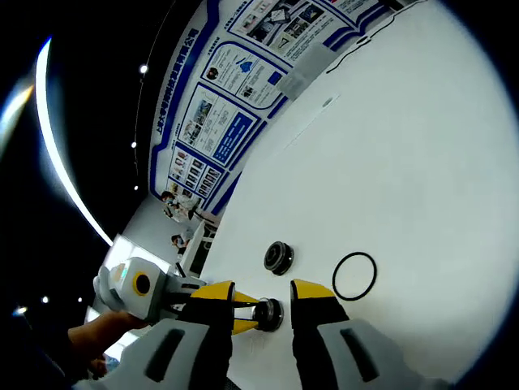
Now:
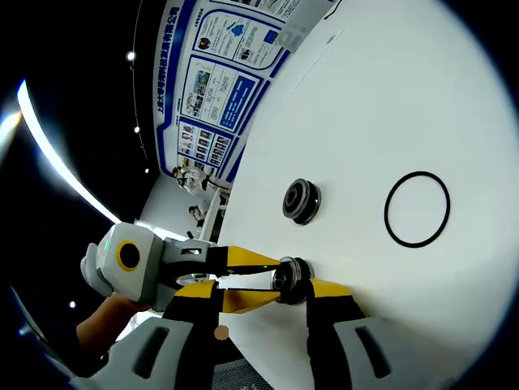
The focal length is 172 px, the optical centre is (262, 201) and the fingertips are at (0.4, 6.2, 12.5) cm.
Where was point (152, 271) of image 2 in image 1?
[156, 297]
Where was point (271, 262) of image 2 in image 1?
[252, 301]
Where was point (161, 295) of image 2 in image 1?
[165, 317]
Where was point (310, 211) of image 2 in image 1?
[284, 266]
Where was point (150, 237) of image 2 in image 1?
[157, 271]
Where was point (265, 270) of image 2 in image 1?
[247, 306]
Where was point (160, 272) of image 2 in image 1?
[162, 298]
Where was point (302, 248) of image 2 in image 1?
[277, 292]
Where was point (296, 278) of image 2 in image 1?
[270, 313]
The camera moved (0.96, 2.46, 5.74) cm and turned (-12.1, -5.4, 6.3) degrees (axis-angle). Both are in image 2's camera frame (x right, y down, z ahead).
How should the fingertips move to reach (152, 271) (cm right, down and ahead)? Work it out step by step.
In image 1: (156, 297)
Lens distortion: noticeable, but triangulation still works here
Corrected for the turn = (156, 297) rotated by (12.1, 5.4, -6.3) degrees = (193, 259)
Parallax in x = 193 - 152 = 41 px
Pixels from centre = 193 - 262 = -69 px
Depth = (focal length * move right - pixels from centre * move ahead) / parallax = (172 * 0.96 - (-69) * 5.74) / 41 = (165.12 - (-396.06)) / 41 = 561.18 / 41 = 13.7 cm
Right of the camera: about -11.2 cm
Down from the camera: about 7.2 cm
Offset = (right, down, depth) - fingertips = (-11.2, 7.2, 13.7) - (0.4, 6.2, 12.5) = (-11.6, 1.0, 1.2) cm
Between the fingers? no
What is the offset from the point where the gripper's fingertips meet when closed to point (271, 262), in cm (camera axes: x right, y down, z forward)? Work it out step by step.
In image 1: (252, 301)
Lens distortion: too large to triangulate
Depth by eye: about 14.0 cm
Right of the camera: about 0.7 cm
Down from the camera: about 5.3 cm
Offset = (right, down, depth) - fingertips = (0.7, 5.3, 14.0) - (0.4, 6.2, 12.5) = (0.3, -0.9, 1.5) cm
Between the fingers? maybe
